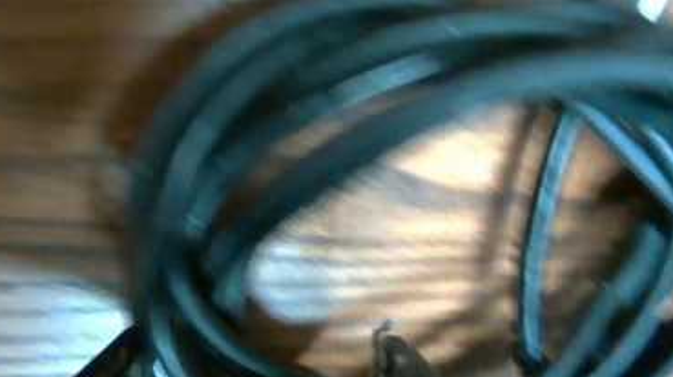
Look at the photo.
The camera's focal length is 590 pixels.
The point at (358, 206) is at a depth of 11 centimetres.
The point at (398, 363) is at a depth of 8 centimetres.
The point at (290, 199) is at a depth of 9 centimetres.
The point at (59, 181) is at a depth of 9 centimetres.
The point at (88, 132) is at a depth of 8 centimetres.
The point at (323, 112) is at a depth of 9 centimetres.
